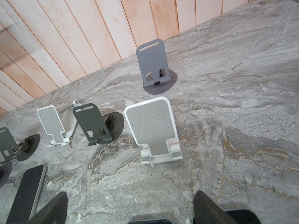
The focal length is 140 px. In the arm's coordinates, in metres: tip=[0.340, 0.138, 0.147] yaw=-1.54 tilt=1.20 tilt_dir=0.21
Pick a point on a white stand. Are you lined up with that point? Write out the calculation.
White stand: pixel (152, 125)
Spot straight below the gripper: (167, 219)
Offset right in the image ≈ 0.009 m, after correcting for the viewing angle (in raw pixels, the point is left of the landing spot)
Offset up in the image ≈ 0.104 m
Image right, in the arm's axes = (cos(yaw), sin(yaw)) = (cos(-1.54), sin(-1.54)) = (0.031, -1.000)
Image up, in the arm's axes = (-sin(yaw), cos(yaw)) = (1.000, 0.031)
Move = offset right × image right + offset up × image up = 0.009 × (0.031, -1.000) + 0.104 × (1.000, 0.031) = (0.104, -0.006) m
Target = tip + move = (0.340, 0.138) + (0.104, -0.006) = (0.444, 0.132) m
Distance to move = √(0.104² + (-0.006)²) = 0.104 m
Lined up (within 0.02 m)? 0.104 ≥ 0.02, so no
